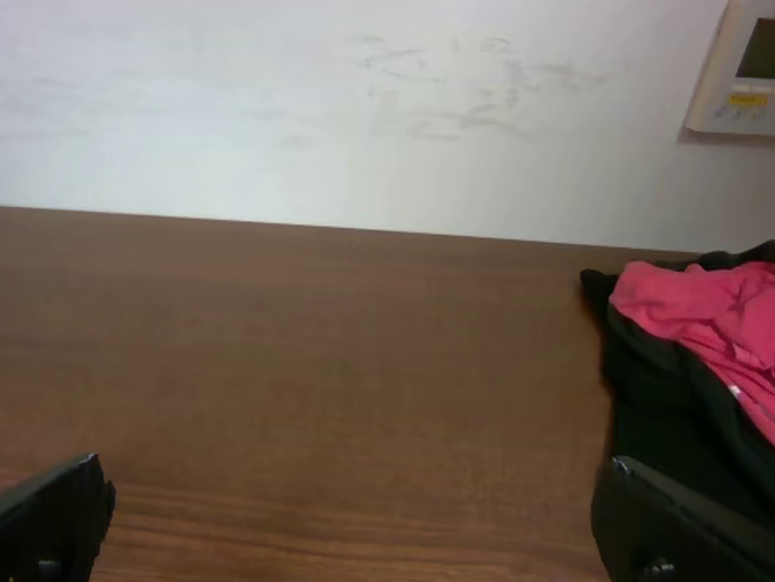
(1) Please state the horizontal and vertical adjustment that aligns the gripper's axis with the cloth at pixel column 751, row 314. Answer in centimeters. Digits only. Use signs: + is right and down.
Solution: (29.5, 10.5)
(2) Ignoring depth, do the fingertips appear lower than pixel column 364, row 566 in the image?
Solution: no
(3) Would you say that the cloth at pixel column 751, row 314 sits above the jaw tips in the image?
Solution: yes
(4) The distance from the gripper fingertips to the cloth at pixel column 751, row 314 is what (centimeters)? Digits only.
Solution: 41.5
